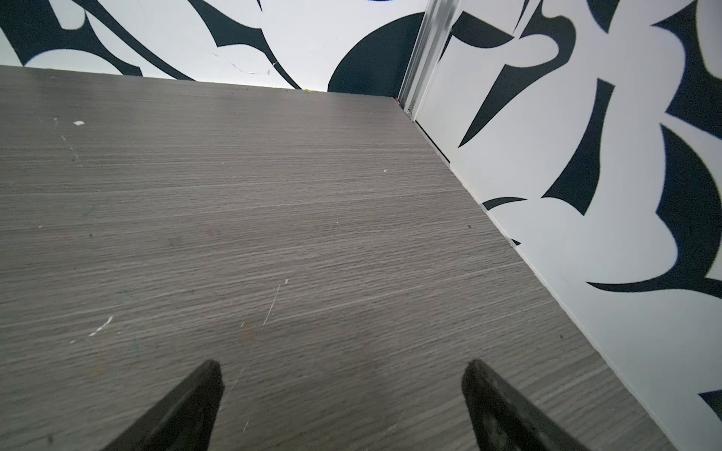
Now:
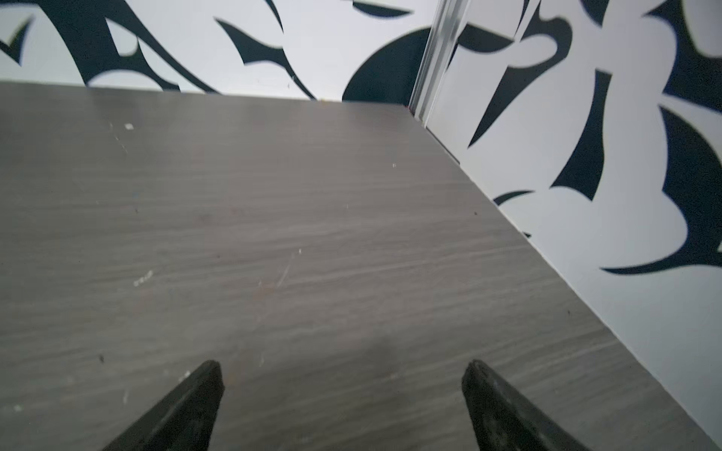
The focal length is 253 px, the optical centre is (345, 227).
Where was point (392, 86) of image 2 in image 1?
[381, 76]
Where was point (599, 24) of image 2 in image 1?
[605, 29]
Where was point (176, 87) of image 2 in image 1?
[138, 71]
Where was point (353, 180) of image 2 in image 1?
[342, 190]
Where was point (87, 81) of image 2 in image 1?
[25, 62]
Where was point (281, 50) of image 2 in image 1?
[259, 32]
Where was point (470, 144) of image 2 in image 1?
[462, 144]
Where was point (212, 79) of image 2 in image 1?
[181, 63]
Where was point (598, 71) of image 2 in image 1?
[600, 81]
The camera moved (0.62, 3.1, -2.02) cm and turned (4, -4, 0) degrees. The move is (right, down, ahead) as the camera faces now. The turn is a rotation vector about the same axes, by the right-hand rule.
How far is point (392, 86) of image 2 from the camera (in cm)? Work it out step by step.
Match in image 1: (381, 76)
Lens distortion: small, but non-square pixels can throw off triangulation
Depth by eye ≈ 47.3 cm
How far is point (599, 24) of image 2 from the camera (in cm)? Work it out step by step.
Match in image 1: (605, 29)
Lens distortion: small, but non-square pixels can throw off triangulation
Depth by eye ≈ 24.3 cm
